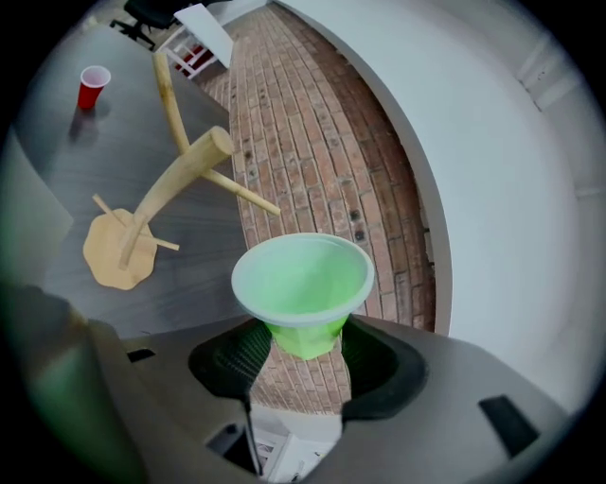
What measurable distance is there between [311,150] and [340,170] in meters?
0.142

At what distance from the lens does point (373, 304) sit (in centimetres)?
48.9

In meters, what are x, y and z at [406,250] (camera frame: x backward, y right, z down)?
(-0.450, 0.351, 0.025)

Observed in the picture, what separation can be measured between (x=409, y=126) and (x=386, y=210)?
11.23 inches

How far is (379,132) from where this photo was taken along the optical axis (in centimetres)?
43.6

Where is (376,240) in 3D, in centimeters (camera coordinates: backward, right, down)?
(-47.4, 24.0, -1.2)

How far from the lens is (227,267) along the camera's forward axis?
45.9cm

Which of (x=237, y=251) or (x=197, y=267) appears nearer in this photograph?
(x=197, y=267)

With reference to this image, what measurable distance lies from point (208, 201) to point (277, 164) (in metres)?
0.303

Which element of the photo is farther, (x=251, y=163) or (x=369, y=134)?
(x=251, y=163)

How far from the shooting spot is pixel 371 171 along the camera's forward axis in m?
0.459

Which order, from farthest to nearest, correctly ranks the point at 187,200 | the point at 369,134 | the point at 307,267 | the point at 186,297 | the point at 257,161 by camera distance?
the point at 257,161, the point at 369,134, the point at 187,200, the point at 186,297, the point at 307,267

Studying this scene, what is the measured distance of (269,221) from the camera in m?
0.560

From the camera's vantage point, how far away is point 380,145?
1.446 feet

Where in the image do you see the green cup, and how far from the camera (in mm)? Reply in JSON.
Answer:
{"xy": [304, 279], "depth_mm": 99}

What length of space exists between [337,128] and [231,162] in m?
0.495

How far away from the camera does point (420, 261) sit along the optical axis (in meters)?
0.439

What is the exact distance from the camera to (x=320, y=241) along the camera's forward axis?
9.5cm
